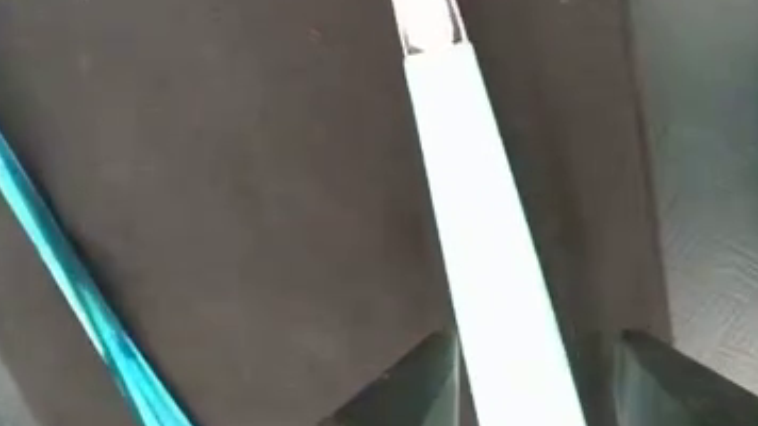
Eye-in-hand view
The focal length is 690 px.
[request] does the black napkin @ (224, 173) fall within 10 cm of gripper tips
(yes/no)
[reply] Yes.
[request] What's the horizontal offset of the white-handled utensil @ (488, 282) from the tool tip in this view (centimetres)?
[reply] Left 0.9 cm.
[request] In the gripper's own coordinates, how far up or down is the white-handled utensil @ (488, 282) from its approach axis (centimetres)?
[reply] Up 0.9 cm.
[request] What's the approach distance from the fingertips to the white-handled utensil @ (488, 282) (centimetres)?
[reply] 1.3 cm.
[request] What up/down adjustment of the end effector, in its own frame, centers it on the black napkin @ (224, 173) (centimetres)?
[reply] Up 2.6 cm.
